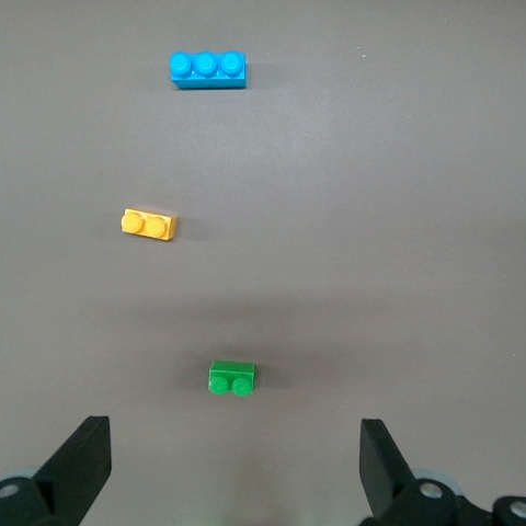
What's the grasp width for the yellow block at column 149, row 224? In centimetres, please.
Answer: 3.5 centimetres
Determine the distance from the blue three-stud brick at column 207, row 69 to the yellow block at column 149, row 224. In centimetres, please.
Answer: 20.8 centimetres
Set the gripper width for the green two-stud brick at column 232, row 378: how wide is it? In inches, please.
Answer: 1.7 inches
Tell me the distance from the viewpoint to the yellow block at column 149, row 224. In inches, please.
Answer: 21.9 inches
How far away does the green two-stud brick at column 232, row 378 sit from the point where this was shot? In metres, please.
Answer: 0.593 metres
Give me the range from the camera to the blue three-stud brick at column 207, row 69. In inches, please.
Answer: 20.7 inches
